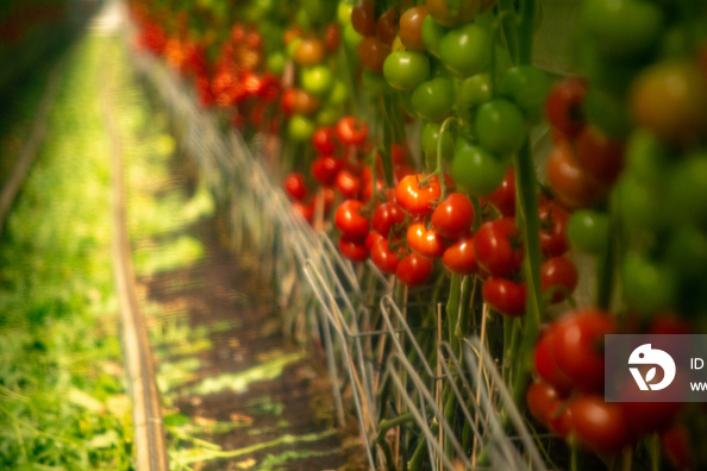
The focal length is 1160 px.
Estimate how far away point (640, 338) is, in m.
0.878
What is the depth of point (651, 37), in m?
0.769
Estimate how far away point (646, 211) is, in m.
0.772
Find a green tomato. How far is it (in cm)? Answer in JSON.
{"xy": [620, 20], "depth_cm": 76.0}
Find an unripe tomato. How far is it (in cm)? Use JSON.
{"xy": [675, 101], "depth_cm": 72.9}
